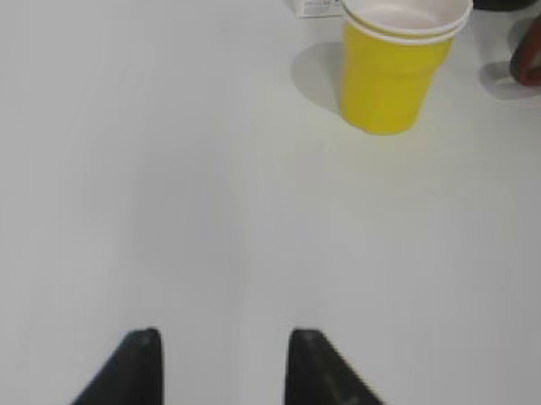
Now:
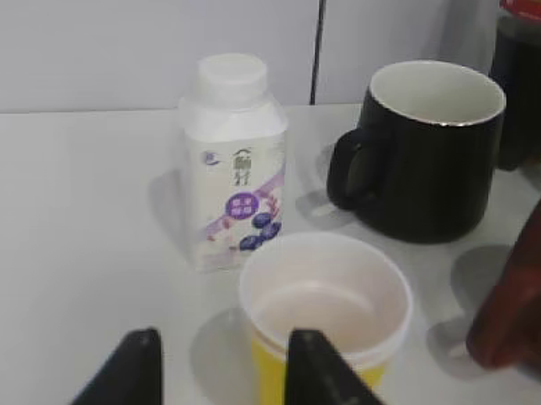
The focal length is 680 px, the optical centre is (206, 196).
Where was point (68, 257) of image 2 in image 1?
[194, 1]
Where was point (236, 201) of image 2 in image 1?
out of view
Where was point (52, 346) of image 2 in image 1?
[185, 55]
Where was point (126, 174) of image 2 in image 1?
out of view
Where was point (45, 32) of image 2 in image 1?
out of view
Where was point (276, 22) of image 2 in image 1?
out of view
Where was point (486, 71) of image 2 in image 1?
out of view
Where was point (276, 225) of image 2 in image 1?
out of view
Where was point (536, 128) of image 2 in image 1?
out of view
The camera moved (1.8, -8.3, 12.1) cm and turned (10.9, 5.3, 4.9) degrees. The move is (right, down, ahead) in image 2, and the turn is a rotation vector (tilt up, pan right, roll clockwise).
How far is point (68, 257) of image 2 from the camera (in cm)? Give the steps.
Match in image 1: (194, 1)
Lens distortion: small
With the camera's turn undone = (194, 1) rotated by (-10.9, -5.3, -4.9) degrees = (121, 139)
Disparity in y = 139 - 257 = -118 px
Pixels from centre = 139 - 196 = -57 px
Depth = (focal length * move down - pixels from centre * move ahead) / disparity = (680 * (-8.3) - (-57) * 12.1) / (-118) = (-5644 - (-689.7)) / (-118) = -4954.3 / (-118) = 42.0 cm
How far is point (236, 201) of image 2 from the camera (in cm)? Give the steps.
Match in image 1: out of view, so can't triangulate
Depth ~ 38.4 cm
